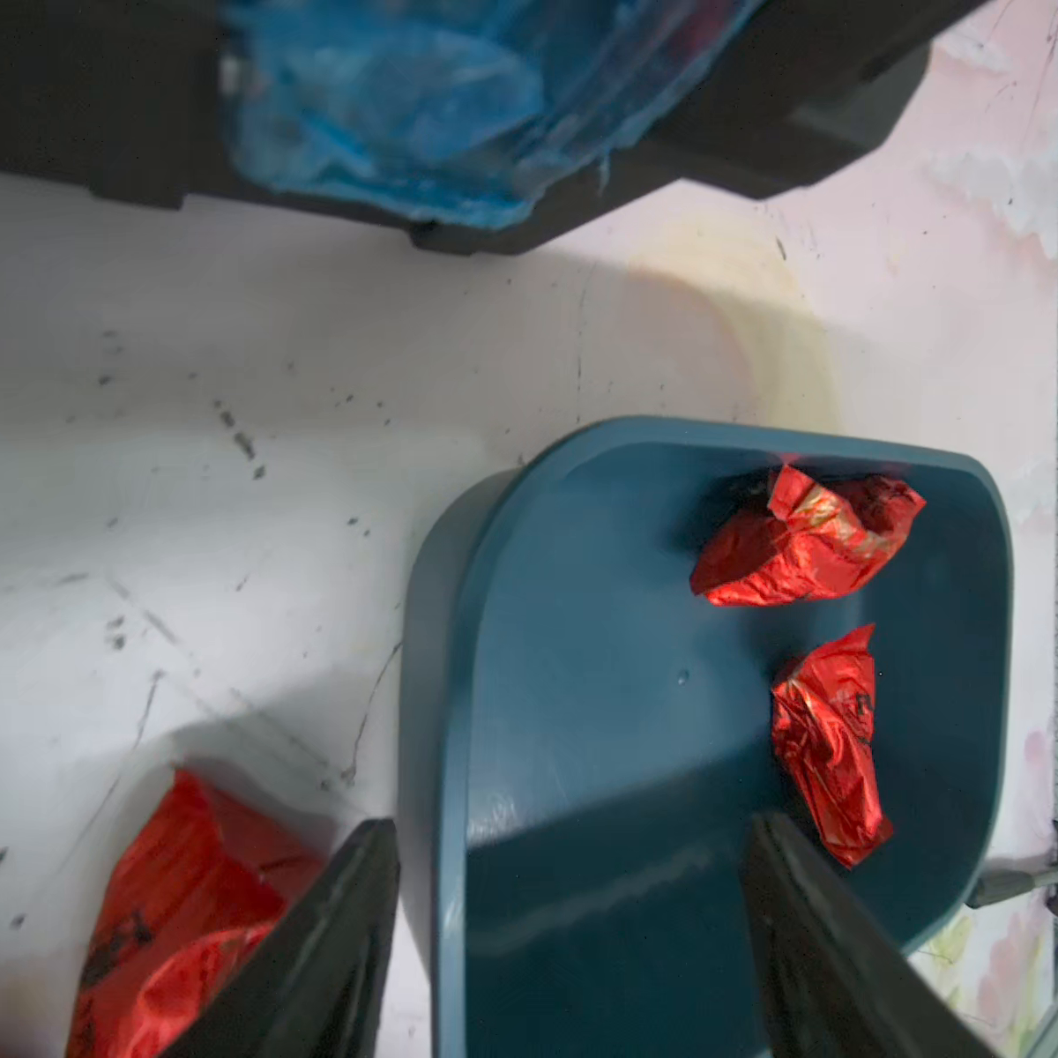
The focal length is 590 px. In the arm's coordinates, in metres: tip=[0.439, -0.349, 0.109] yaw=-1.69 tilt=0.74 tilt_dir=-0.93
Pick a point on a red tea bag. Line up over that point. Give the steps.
Red tea bag: at (209, 875)
Going straight down, the gripper lands at: (401, 711)
Offset right in the image: about -0.048 m
Offset up in the image: about -0.020 m
Image right, in the arm's axes = (cos(yaw), sin(yaw)) = (cos(-1.69), sin(-1.69)) = (-0.119, -0.993)
Image up, in the arm's axes = (-sin(yaw), cos(yaw)) = (0.993, -0.119)
Move = offset right * image right + offset up * image up = -0.048 * (-0.119, -0.993) + (-0.020) * (0.993, -0.119) = (-0.014, 0.050) m
New position = tip + move = (0.439, -0.349) + (-0.014, 0.050) = (0.425, -0.299) m
Length of the move = sqrt((-0.014)^2 + 0.050^2) = 0.052 m
Already lined up (within 0.02 m)? 0.052 >= 0.02, so no
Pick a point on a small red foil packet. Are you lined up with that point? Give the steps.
Small red foil packet: at (797, 548)
Going straight down, the gripper lands at: (401, 711)
Offset right in the image: about 0.114 m
Offset up in the image: about 0.042 m
Image right, in the arm's axes = (cos(yaw), sin(yaw)) = (cos(-1.69), sin(-1.69)) = (-0.119, -0.993)
Image up, in the arm's axes = (-sin(yaw), cos(yaw)) = (0.993, -0.119)
Move = offset right * image right + offset up * image up = 0.114 * (-0.119, -0.993) + 0.042 * (0.993, -0.119) = (0.028, -0.118) m
New position = tip + move = (0.439, -0.349) + (0.028, -0.118) = (0.467, -0.467) m
Length of the move = sqrt(0.028^2 + (-0.118)^2) = 0.121 m
Lined up (within 0.02 m)? 0.121 >= 0.02, so no
